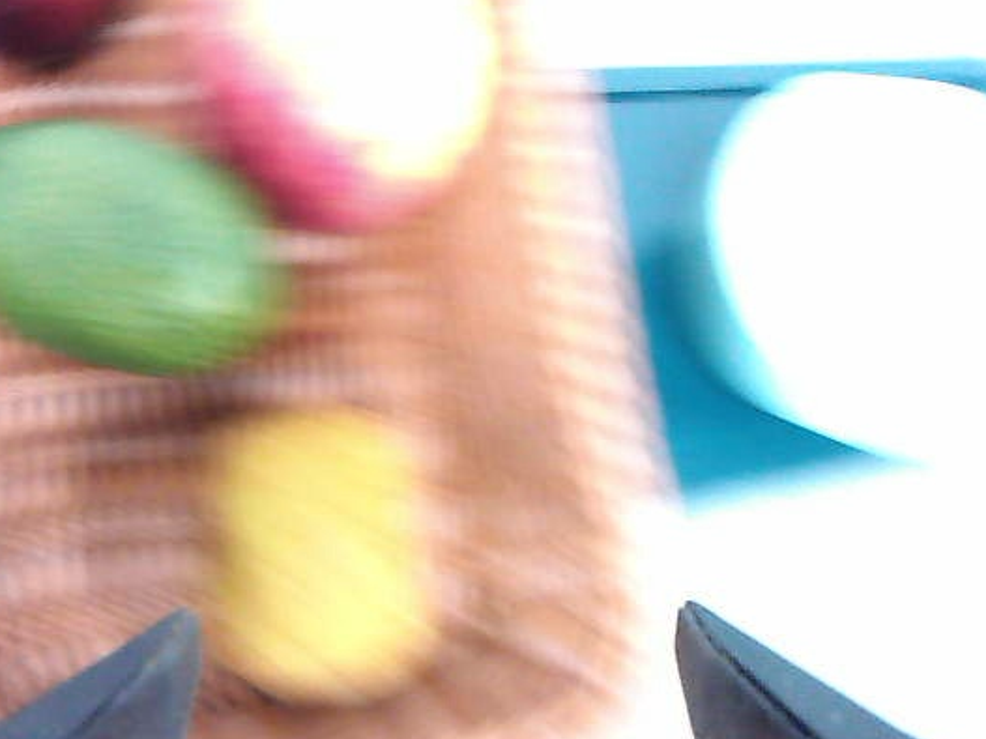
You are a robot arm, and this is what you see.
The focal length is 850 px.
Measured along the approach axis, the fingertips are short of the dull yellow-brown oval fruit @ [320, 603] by 6.7 centimetres.
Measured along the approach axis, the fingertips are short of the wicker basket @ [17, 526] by 9.8 centimetres.
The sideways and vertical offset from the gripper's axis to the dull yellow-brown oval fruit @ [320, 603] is 2.9 centimetres left and 3.8 centimetres down.
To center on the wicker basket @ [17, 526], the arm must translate left.
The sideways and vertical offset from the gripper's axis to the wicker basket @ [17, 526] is 11.3 centimetres left and 3.3 centimetres down.
